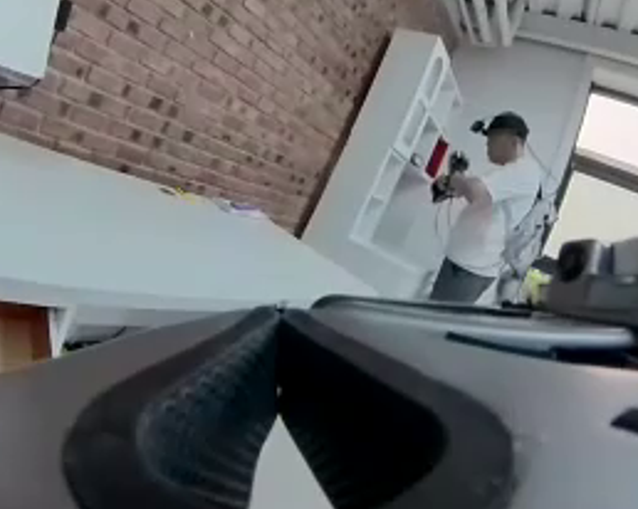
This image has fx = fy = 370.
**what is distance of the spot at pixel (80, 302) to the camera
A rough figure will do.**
0.5 m

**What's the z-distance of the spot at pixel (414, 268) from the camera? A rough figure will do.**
1.9 m

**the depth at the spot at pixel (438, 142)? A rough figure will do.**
2.5 m

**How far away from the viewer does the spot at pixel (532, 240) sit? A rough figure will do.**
2.1 m

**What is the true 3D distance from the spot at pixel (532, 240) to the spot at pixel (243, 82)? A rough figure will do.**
1.8 m

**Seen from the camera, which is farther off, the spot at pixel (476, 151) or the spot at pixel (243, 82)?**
The spot at pixel (476, 151)

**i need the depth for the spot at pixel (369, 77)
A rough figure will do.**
2.0 m

